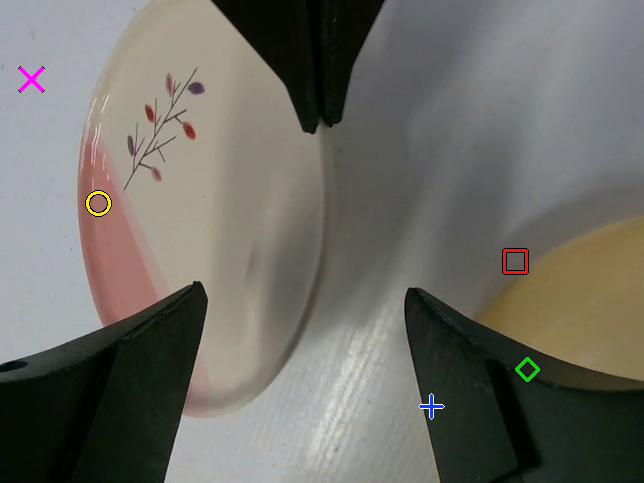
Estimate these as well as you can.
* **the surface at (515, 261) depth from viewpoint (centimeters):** 18
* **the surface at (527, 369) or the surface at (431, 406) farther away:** surface at (431, 406)
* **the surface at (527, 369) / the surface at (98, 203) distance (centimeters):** 28
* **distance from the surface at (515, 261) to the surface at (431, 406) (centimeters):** 10
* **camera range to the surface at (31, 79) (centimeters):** 29
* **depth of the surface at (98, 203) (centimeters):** 27
